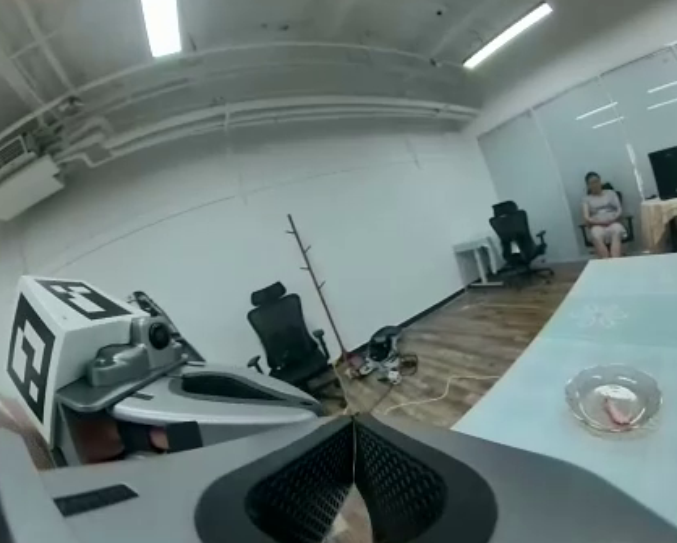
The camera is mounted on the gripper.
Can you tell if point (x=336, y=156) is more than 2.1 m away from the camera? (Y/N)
Y
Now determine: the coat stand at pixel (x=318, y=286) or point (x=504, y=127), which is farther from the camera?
Point (x=504, y=127)
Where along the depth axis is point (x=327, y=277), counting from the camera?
2.55 m
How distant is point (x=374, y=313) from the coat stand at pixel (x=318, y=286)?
0.77 m
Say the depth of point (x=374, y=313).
2.70 m
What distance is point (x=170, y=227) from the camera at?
2.08 m
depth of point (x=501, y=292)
2.65 m
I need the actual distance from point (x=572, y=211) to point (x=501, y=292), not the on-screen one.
1.55 m
